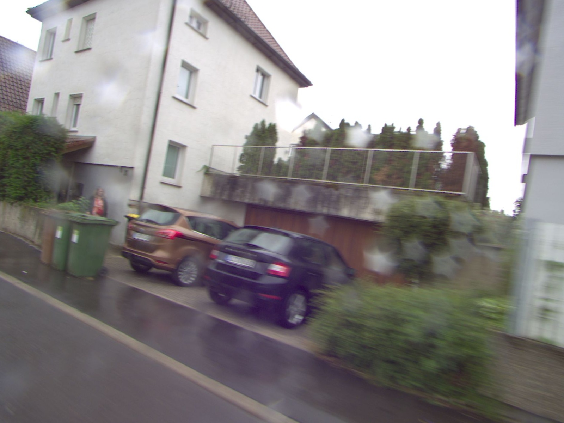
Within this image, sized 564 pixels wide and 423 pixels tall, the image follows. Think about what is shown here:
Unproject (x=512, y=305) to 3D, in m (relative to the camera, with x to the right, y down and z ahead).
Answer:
(2.40, 0.94, 3.56)

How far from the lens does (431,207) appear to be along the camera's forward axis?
18.6 feet

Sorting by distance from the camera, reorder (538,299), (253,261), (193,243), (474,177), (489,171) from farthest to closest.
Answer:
(489,171) > (474,177) > (193,243) > (253,261) > (538,299)

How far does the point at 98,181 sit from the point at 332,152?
751cm

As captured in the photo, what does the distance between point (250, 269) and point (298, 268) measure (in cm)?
71

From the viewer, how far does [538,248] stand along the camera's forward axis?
10.0ft

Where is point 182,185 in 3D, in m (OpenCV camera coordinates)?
(-3.35, -0.84, 11.84)

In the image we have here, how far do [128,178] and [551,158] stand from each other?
32.8 ft

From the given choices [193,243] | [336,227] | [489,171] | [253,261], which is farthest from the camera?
[489,171]

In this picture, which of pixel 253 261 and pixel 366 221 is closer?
pixel 253 261

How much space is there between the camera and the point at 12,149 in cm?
916

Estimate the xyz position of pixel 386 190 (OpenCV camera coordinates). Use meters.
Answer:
(2.62, -0.50, 8.73)

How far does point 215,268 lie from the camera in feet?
17.3

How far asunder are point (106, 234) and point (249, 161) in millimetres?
6622

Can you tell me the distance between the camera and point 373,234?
31.2 ft

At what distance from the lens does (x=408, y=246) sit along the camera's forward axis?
5.71 m

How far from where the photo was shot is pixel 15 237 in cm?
814

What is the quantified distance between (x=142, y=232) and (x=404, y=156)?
273 inches

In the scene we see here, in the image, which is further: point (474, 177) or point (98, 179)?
point (98, 179)

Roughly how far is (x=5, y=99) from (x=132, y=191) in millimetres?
15382

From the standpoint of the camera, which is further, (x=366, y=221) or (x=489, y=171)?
(x=489, y=171)

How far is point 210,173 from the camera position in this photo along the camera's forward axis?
1235cm

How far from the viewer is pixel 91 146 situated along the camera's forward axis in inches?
455
